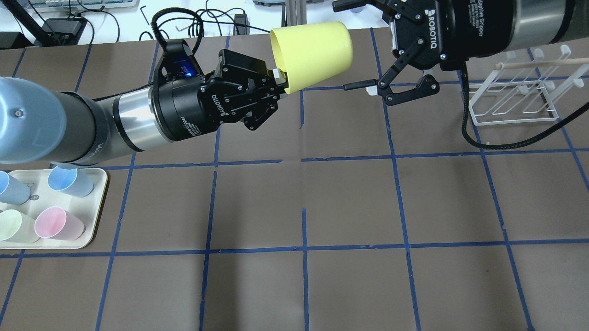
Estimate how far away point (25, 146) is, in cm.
28.3
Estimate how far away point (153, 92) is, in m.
0.387
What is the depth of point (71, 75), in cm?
105.9
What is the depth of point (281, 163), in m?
0.882
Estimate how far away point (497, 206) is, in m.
0.802
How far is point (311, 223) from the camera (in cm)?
80.7
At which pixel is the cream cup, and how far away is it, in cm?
(15, 226), 78.9 cm
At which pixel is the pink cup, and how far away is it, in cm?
(53, 222), 80.6 cm
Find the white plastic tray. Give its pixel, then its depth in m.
(42, 196), 0.877 m
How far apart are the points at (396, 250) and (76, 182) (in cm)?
81.6
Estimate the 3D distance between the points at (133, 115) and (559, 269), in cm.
92.6
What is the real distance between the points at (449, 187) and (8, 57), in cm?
148.3
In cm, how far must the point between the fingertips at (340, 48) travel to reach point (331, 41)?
2.6
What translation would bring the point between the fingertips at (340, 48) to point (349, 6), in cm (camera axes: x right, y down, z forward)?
0.9, -4.4, -1.2
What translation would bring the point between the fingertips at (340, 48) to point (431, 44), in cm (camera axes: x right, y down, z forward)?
9.5, 0.8, -3.1
